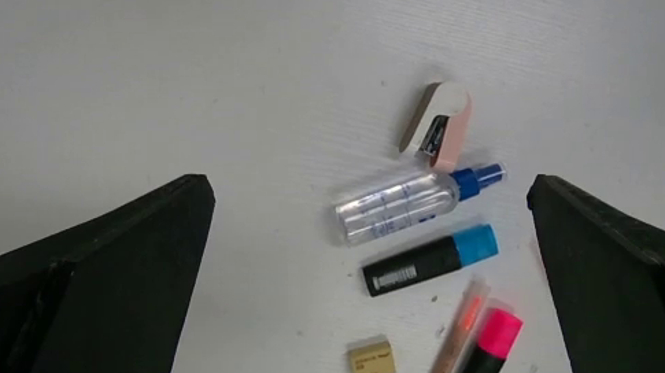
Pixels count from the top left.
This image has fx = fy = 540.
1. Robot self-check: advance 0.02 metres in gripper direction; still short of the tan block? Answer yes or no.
yes
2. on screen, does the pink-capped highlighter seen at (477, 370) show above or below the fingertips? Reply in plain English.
The pink-capped highlighter seen at (477, 370) appears below the fingertips in the picture.
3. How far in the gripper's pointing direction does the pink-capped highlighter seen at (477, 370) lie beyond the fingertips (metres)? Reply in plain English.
To be level with the pink-capped highlighter seen at (477, 370), the gripper must still advance 0.033 metres.
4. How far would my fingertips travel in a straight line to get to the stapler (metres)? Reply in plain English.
Distance from the claw tips to the stapler is estimated at 0.250 metres.
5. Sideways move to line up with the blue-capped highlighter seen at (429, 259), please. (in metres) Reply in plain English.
Seen from the wrist camera, the blue-capped highlighter seen at (429, 259) is offset from the fingertips by 0.035 metres right.
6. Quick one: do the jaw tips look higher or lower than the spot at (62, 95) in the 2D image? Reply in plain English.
In the 2D image, the jaw tips appear lower than the spot at (62, 95).
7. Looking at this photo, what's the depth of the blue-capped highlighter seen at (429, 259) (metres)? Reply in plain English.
The range from the camera to the blue-capped highlighter seen at (429, 259) is 0.405 metres.
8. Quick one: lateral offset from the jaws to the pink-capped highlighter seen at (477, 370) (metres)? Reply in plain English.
In the left-right direction, the pink-capped highlighter seen at (477, 370) is displaced from the claw by 0.073 metres right.
